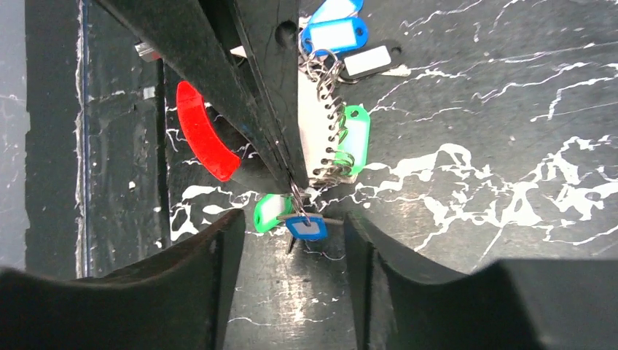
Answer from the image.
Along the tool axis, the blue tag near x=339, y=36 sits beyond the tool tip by 130 mm.
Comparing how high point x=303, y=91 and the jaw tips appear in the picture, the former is higher.
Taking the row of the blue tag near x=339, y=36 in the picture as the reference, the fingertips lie below it.
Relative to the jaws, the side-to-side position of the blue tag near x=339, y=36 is 30 mm right.
